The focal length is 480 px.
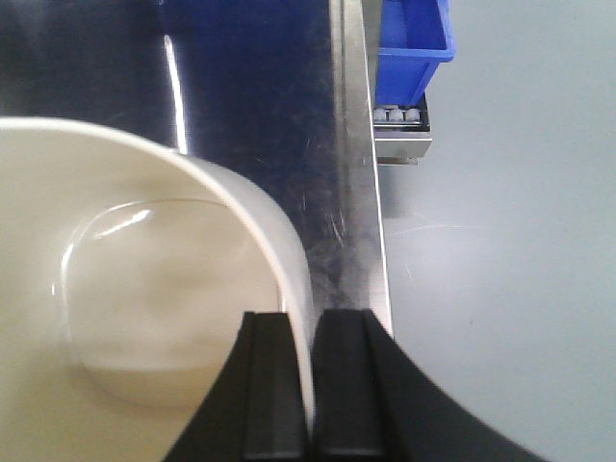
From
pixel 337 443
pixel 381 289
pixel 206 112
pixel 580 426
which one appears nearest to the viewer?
pixel 337 443

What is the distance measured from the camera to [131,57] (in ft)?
1.321

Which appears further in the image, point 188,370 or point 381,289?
point 381,289

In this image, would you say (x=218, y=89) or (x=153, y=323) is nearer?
(x=153, y=323)

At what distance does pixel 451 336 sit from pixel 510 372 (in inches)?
5.47

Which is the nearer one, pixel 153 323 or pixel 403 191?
pixel 153 323

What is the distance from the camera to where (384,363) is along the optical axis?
88mm

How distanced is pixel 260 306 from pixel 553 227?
1.182m

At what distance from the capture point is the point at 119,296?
0.174 metres

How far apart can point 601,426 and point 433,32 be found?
906 millimetres

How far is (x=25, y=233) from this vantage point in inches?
6.09

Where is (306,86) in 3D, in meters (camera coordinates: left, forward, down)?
(0.001, 0.383, -0.104)

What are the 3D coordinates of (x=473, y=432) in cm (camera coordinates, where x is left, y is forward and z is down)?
(-2.4, 6.8, 3.1)

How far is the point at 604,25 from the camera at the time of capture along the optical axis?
1.360m

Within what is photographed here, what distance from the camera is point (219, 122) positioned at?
37.3cm

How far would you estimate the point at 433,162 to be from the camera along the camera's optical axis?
1.289 meters

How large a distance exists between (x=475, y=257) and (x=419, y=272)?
0.143 m

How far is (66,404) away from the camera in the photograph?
16.0cm

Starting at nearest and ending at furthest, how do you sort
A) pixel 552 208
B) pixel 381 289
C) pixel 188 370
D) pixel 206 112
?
1. pixel 188 370
2. pixel 381 289
3. pixel 206 112
4. pixel 552 208

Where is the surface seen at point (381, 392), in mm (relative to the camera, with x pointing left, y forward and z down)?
(-13, 81, 30)

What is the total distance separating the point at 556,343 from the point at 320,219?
0.958 m

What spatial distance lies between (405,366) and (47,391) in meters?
0.129

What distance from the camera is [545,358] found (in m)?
1.057
